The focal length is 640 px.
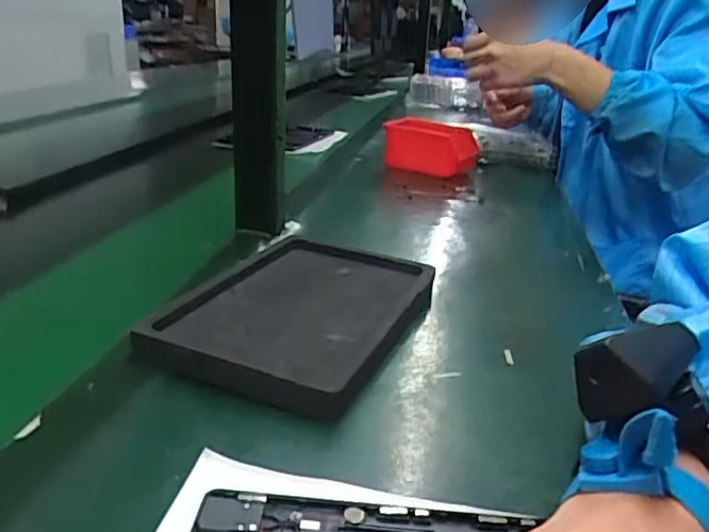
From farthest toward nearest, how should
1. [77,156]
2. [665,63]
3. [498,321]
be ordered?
[77,156], [665,63], [498,321]

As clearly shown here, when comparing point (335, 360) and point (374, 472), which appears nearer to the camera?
point (374, 472)

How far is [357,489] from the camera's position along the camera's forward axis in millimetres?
339

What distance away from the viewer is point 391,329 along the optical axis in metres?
0.47

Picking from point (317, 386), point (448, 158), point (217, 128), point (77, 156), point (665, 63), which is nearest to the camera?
point (317, 386)

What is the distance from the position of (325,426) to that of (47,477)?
15.4 cm

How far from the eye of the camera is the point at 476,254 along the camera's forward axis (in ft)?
2.27

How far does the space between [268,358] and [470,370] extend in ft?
0.48

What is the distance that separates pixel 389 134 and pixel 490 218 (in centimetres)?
19.6

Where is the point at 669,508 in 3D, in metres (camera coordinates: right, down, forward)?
(0.115, 0.089, 0.234)

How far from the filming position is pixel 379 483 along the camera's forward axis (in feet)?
1.13

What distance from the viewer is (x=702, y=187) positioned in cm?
86.1

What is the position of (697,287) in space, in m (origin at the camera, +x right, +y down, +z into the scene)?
(0.193, 0.012, 0.358)

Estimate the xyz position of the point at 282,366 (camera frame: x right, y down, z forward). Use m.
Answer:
(-0.047, 0.065, 0.413)

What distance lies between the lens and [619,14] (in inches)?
34.17

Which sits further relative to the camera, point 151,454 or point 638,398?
point 151,454

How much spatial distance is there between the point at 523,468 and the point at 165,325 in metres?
0.26

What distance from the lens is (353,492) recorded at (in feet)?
1.11

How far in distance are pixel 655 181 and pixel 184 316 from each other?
2.124 feet

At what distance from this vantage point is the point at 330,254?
0.61m

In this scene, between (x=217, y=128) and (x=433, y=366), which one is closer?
(x=433, y=366)

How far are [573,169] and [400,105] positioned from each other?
0.65 m

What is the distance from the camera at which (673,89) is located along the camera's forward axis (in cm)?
77.1
